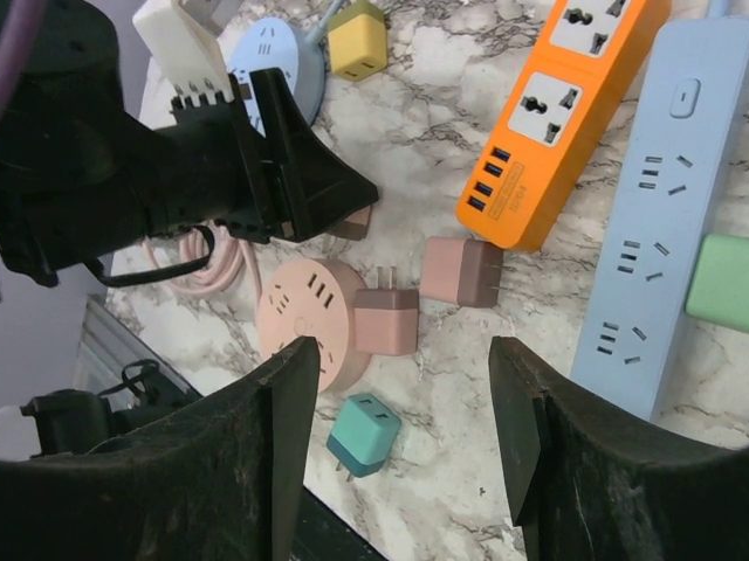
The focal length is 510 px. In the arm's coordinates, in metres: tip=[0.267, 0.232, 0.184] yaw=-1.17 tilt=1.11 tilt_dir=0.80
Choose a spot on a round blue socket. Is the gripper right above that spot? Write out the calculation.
Round blue socket: at (270, 47)
Spot straight below the gripper: (581, 339)
Offset right in the picture: about -0.253 m
Offset up in the picture: about 0.244 m
Picture right, in the arm's axes = (cos(yaw), sin(yaw)) = (cos(-1.17), sin(-1.17)) = (0.390, -0.921)
Picture up, in the arm's axes = (-sin(yaw), cos(yaw)) = (0.921, 0.390)
Move = offset right * picture right + offset up * picture up = -0.253 * (0.390, -0.921) + 0.244 * (0.921, 0.390) = (0.126, 0.328) m
Target = tip + move = (0.267, 0.232) + (0.126, 0.328) = (0.393, 0.560) m
Length of the move = sqrt(0.126^2 + 0.328^2) = 0.351 m
Lined up (within 0.02 m)? 0.351 >= 0.02, so no
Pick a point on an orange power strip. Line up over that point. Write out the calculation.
Orange power strip: at (591, 47)
Spot straight below the gripper: (581, 339)
Offset right in the picture: about 0.014 m
Offset up in the picture: about 0.151 m
Picture right, in the arm's axes = (cos(yaw), sin(yaw)) = (cos(-1.17), sin(-1.17)) = (0.390, -0.921)
Picture up, in the arm's axes = (-sin(yaw), cos(yaw)) = (0.921, 0.390)
Move = offset right * picture right + offset up * picture up = 0.014 * (0.390, -0.921) + 0.151 * (0.921, 0.390) = (0.145, 0.046) m
Target = tip + move = (0.267, 0.232) + (0.145, 0.046) = (0.412, 0.278) m
Length of the move = sqrt(0.145^2 + 0.046^2) = 0.152 m
Lined up to begin with (within 0.02 m)? 0.152 >= 0.02, so no
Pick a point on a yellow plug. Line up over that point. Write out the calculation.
Yellow plug: at (357, 29)
Spot straight below the gripper: (581, 339)
Offset right in the picture: about -0.156 m
Offset up in the picture: about 0.225 m
Picture right, in the arm's axes = (cos(yaw), sin(yaw)) = (cos(-1.17), sin(-1.17)) = (0.390, -0.921)
Picture up, in the arm's axes = (-sin(yaw), cos(yaw)) = (0.921, 0.390)
Move = offset right * picture right + offset up * picture up = -0.156 * (0.390, -0.921) + 0.225 * (0.921, 0.390) = (0.146, 0.231) m
Target = tip + move = (0.267, 0.232) + (0.146, 0.231) = (0.413, 0.463) m
Length of the move = sqrt(0.146^2 + 0.231^2) = 0.273 m
Lined up to begin with (within 0.02 m)? 0.273 >= 0.02, so no
